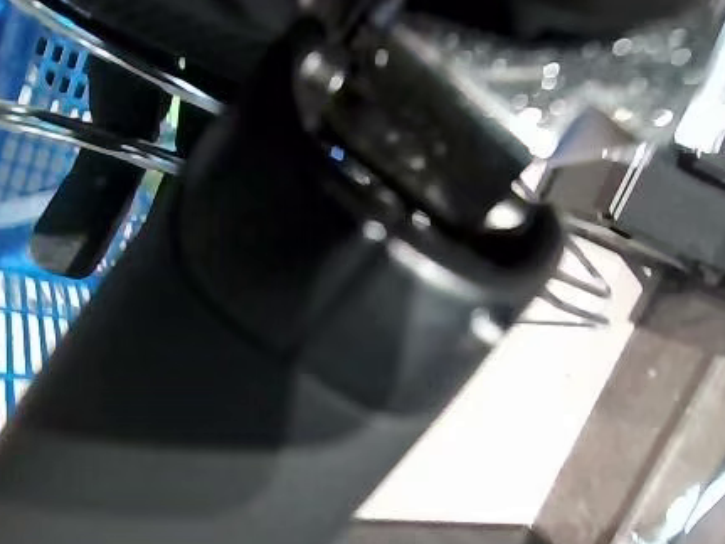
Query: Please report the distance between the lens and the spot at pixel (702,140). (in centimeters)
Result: That's 51.0 cm.
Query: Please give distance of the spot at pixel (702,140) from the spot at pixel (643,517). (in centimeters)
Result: I get 57.3 cm.
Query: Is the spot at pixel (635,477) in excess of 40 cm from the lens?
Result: Yes
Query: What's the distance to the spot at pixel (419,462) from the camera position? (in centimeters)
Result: Estimated at 71.9 cm.
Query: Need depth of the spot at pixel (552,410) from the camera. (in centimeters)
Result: 80.9 cm.
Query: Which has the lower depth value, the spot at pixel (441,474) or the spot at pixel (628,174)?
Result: It looks like the spot at pixel (628,174) is nearer.
